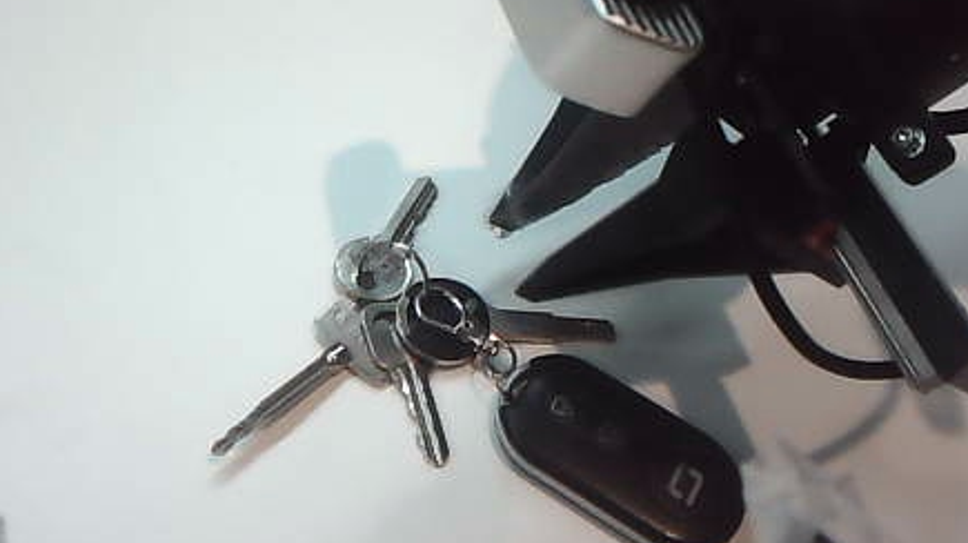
The breadth of the fob at 577,430 is about 1.4 in.
Taking its longest dimension, the fob at 577,430 measures about 2.7 in.
The range from the camera to the fob at 577,430 is 10.6 in.
The distance from the camera to the thin key at 408,374 comes out to 11.1 in.
